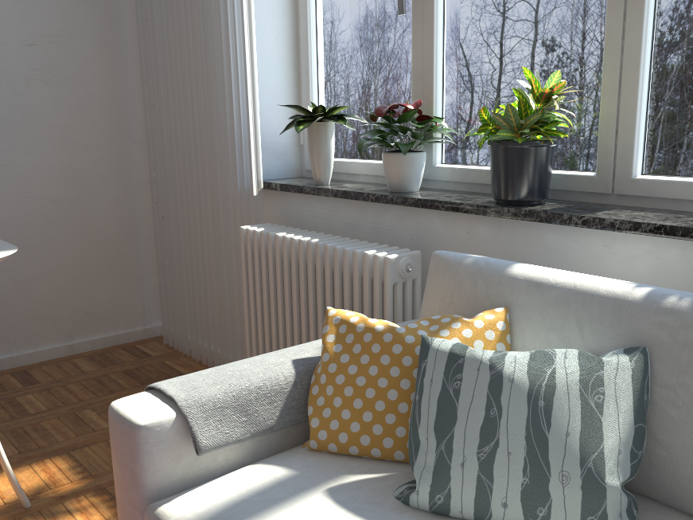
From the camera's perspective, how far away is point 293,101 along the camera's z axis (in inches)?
121

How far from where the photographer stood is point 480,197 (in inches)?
88.7

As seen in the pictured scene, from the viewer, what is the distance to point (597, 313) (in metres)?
1.45

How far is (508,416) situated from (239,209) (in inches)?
76.7

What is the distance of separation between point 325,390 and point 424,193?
980 millimetres

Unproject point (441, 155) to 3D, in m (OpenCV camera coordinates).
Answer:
(0.34, -0.37, 2.54)

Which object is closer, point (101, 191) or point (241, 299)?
point (241, 299)

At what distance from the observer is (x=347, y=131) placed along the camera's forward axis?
2.92m

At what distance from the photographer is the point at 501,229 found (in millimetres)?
2051

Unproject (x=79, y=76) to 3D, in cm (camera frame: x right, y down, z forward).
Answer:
(-133, -91, 356)

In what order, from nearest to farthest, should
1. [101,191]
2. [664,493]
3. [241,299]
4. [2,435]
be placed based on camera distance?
[664,493] → [2,435] → [241,299] → [101,191]

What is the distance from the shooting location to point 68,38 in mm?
3507

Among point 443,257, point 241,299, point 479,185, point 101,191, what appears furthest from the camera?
point 101,191

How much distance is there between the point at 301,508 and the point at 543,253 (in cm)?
101

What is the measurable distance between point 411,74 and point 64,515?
6.13 feet

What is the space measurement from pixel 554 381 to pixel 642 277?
58 centimetres

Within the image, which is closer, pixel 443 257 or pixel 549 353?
pixel 549 353

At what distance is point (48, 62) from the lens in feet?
11.4

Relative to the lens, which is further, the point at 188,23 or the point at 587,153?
the point at 188,23

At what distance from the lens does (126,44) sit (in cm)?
369

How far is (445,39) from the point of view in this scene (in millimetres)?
2453

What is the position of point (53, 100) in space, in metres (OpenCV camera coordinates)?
(-1.43, -0.77, 3.50)

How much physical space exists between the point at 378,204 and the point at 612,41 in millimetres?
899
